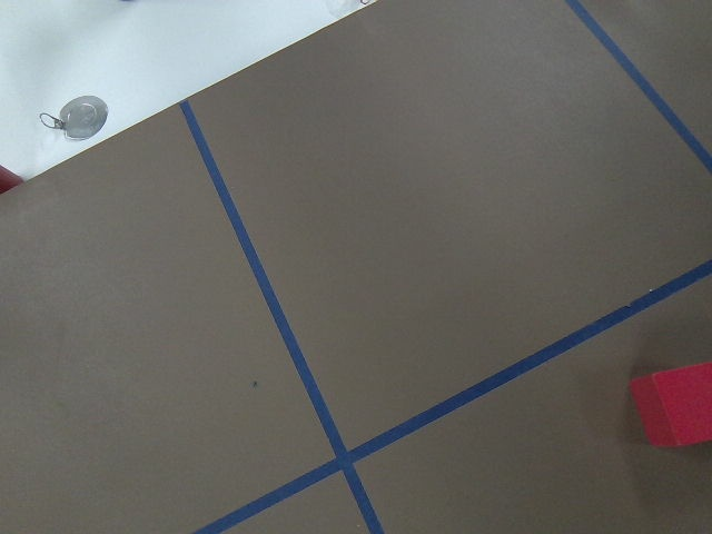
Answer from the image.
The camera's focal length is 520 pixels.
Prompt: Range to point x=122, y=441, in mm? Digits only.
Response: 453

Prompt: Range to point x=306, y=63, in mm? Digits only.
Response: 543

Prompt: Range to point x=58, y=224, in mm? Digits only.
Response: 526

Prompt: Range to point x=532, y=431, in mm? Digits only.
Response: 413

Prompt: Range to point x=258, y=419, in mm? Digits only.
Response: 444

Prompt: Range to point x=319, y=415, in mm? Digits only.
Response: 438

